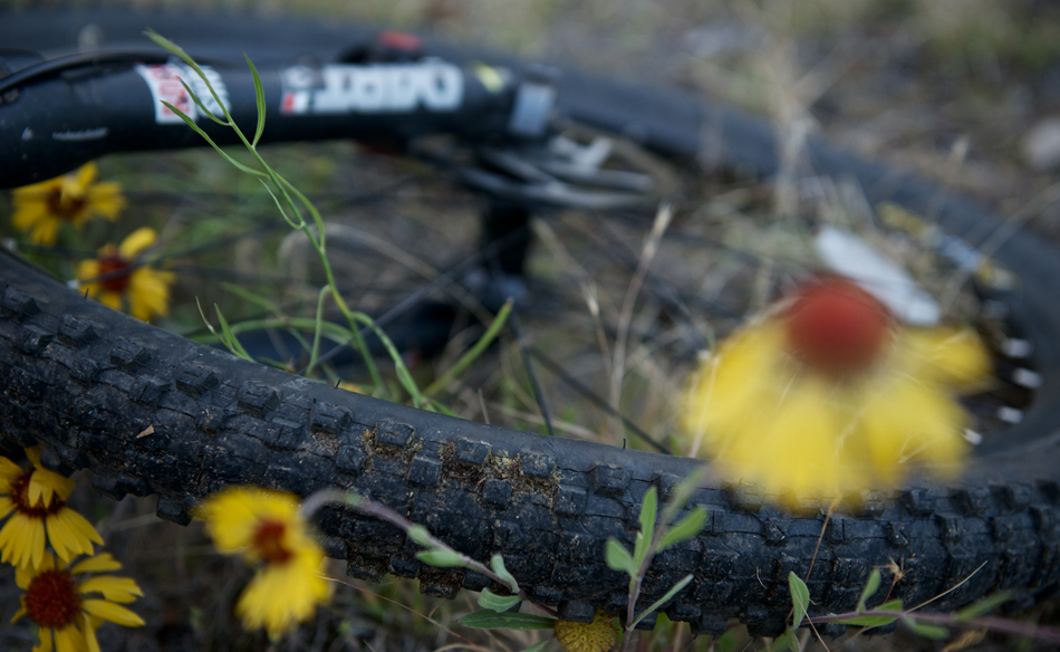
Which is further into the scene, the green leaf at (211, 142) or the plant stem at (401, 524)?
the green leaf
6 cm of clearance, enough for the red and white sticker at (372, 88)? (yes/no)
yes
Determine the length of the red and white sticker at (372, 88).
about 11.1 cm
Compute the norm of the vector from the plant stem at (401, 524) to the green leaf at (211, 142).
about 19.3 cm
